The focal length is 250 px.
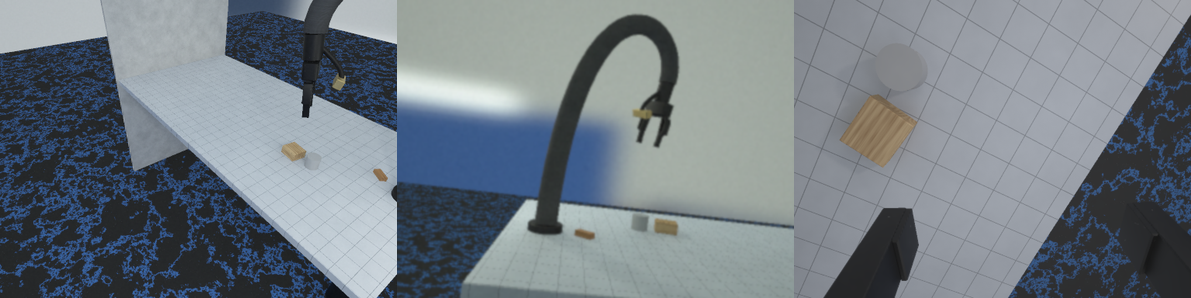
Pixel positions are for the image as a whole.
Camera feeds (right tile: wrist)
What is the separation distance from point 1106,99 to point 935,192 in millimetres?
269

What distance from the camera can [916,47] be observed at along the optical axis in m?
0.302

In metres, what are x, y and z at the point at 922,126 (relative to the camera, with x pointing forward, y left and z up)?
(0.327, 0.091, 0.030)

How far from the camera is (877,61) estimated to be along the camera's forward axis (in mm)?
261

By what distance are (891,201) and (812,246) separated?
129 millimetres

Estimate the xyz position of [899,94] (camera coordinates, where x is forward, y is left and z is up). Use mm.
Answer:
(313, 116, 67)

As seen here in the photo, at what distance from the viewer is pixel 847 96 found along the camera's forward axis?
12.09 inches

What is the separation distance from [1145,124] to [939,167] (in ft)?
3.606

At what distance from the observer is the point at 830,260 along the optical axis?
36.2cm

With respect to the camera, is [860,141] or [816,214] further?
[816,214]

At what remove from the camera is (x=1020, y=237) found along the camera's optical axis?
38.8 centimetres

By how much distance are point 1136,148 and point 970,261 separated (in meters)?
1.051

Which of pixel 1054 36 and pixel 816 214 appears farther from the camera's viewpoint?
pixel 816 214

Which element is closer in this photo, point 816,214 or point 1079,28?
point 1079,28

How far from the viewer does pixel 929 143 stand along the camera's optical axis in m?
0.334

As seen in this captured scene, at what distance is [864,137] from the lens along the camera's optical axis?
0.955 feet

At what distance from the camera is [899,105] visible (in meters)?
0.317
